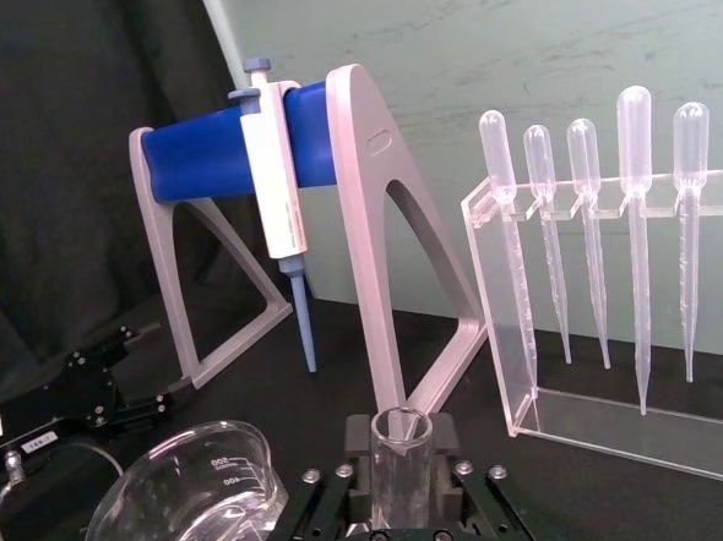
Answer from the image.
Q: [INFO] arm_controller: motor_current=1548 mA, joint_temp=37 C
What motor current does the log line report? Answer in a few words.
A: 1548 mA
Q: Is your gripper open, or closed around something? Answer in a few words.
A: Closed around a glass tube
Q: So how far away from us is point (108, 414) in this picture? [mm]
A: roughly 357 mm
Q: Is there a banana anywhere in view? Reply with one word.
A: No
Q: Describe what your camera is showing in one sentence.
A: A lab setup on a black surface, with a micropipette hanging on a blue and grey stand, a clear rack of plastic transfer pipettes, a glass beaker, and a small glass tube at the gripper, with part of another black robotic device at the left.
